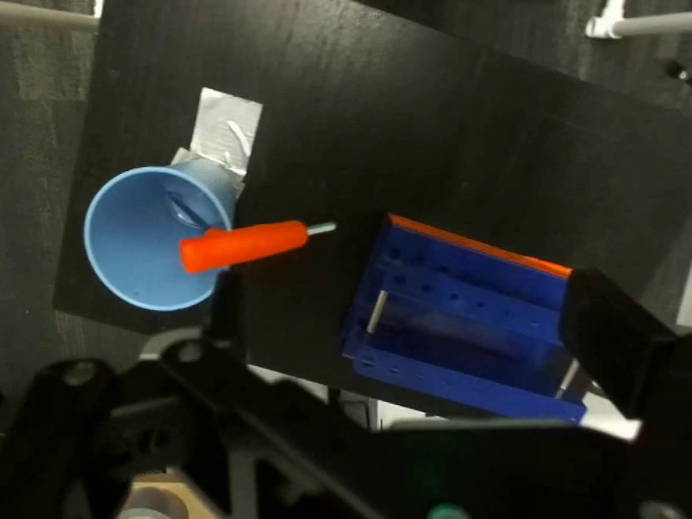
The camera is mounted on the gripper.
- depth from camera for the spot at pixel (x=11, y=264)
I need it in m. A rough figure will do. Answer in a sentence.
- From the lens, the spot at pixel (x=11, y=264) is about 1.53 meters away.
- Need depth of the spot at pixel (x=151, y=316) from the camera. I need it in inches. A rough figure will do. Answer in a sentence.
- The spot at pixel (x=151, y=316) is at a depth of 20 inches.
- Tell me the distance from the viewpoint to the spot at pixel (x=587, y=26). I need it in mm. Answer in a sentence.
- The spot at pixel (x=587, y=26) lies at roughly 1353 millimeters from the camera.
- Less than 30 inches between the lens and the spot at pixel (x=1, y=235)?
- no
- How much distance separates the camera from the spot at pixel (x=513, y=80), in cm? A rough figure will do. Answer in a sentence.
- The camera sees the spot at pixel (x=513, y=80) at a depth of 44 centimeters.
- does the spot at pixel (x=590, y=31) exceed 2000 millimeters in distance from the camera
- no
